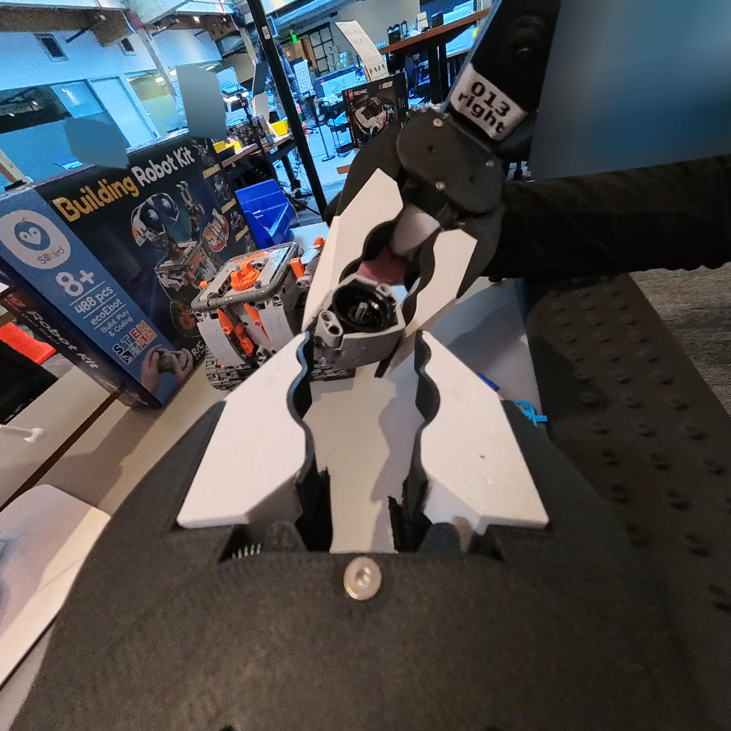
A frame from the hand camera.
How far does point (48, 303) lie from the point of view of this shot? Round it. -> 27cm
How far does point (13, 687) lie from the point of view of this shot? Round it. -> 20cm
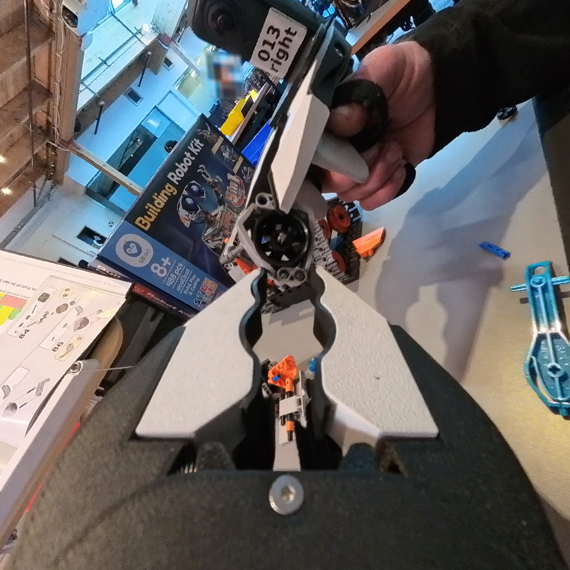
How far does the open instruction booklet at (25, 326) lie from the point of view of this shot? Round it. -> 35cm
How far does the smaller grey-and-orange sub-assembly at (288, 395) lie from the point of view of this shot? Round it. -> 29cm
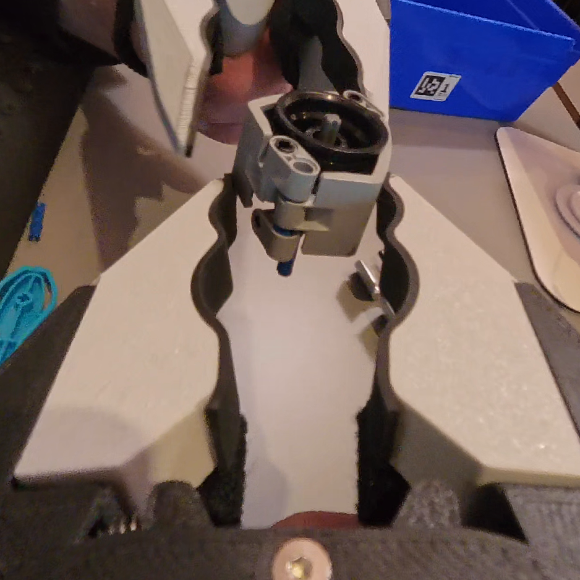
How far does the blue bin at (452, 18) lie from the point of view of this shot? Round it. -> 36cm
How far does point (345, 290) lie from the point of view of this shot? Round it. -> 30cm
